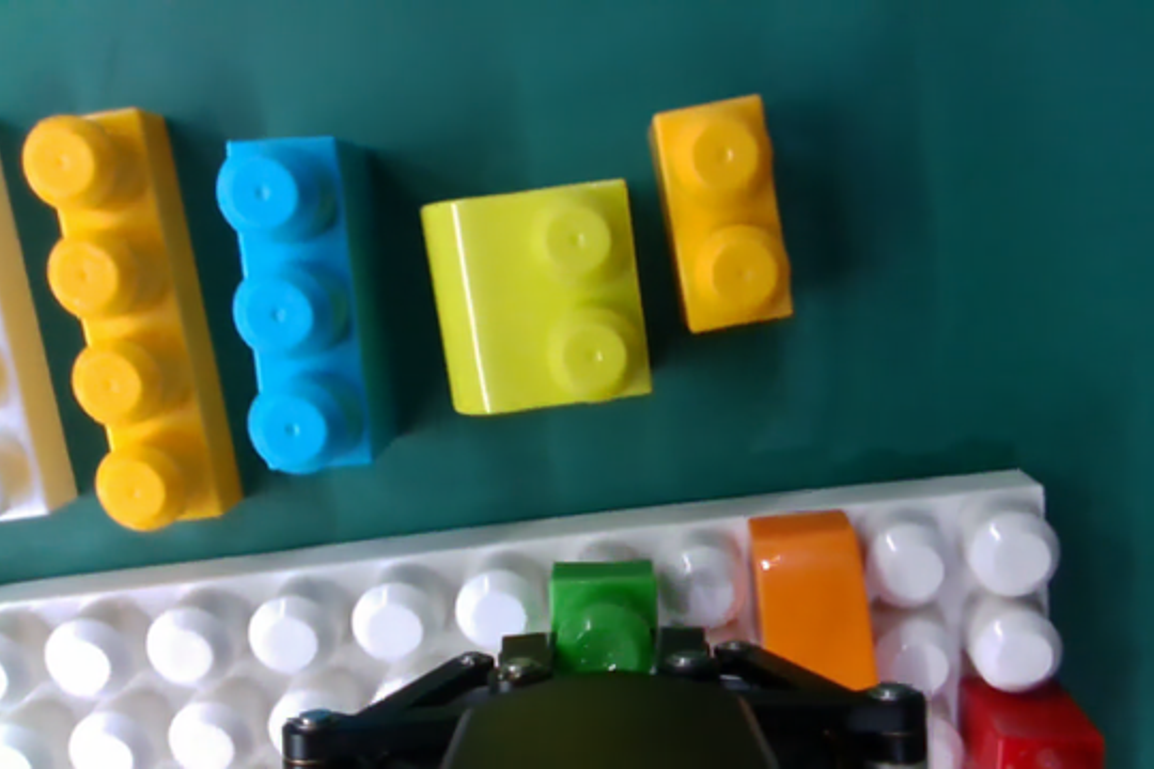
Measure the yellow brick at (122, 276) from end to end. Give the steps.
Physical size ≈ 12.1 cm
Opposite edges: (88, 116), (174, 520)
Apparent size = sqrt((174 - 88)^2 + (520 - 116)^2) = 413 px
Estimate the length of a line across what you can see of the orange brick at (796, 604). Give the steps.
Physical size ≈ 3.2 cm
Opposite edges: (759, 609), (865, 596)
Apparent size = sqrt((865 - 759)^2 + (609 - 596)^2) = 107 px
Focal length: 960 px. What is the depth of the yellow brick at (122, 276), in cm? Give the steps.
Distance from the camera = focal length * physical size / apparent size = 960 * 12.1 / 413 = 28.1 cm
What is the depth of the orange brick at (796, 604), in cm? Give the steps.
Distance from the camera = focal length * physical size / apparent size = 960 * 3.2 / 107 = 28.7 cm
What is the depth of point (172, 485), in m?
0.296
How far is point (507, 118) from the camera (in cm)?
31.1
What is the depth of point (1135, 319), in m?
0.324
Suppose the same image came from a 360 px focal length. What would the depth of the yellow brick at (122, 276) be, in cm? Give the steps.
Distance from the camera = focal length * physical size / apparent size = 360 * 12.1 / 413 = 10.5 cm
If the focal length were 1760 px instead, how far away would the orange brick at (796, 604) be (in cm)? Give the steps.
Distance from the camera = focal length * physical size / apparent size = 1760 * 3.2 / 107 = 52.6 cm
